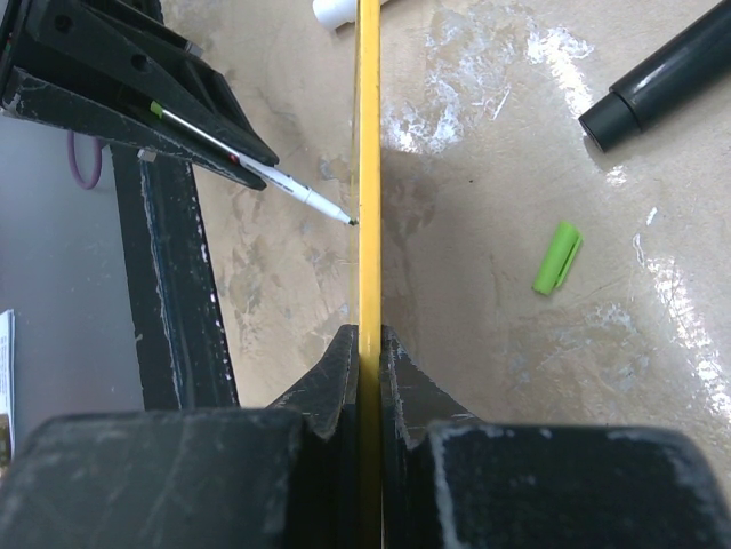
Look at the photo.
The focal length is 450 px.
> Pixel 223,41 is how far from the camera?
43.3 centimetres
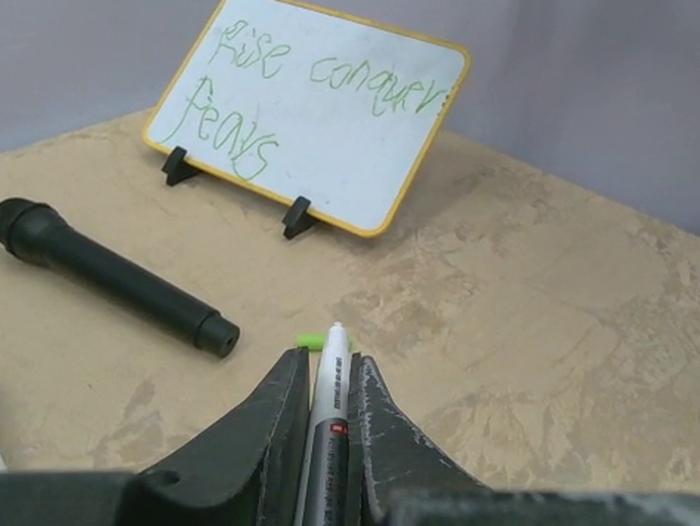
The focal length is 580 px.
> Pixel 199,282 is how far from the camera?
48.4 centimetres
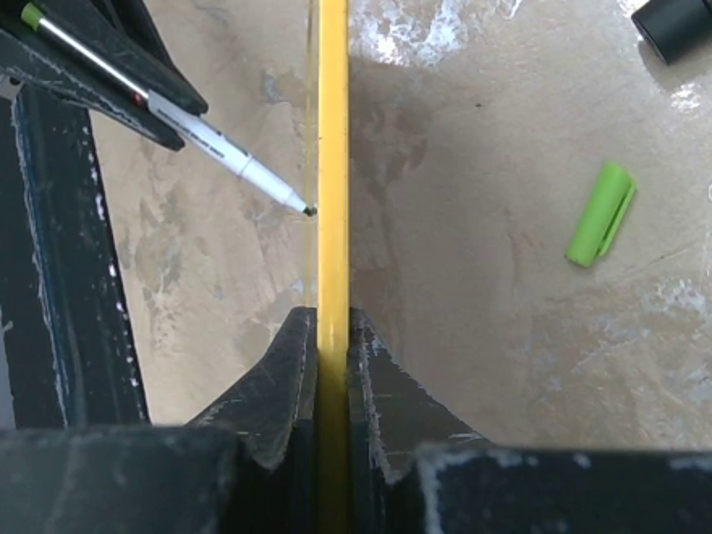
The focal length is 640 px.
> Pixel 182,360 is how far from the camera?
36.4 centimetres
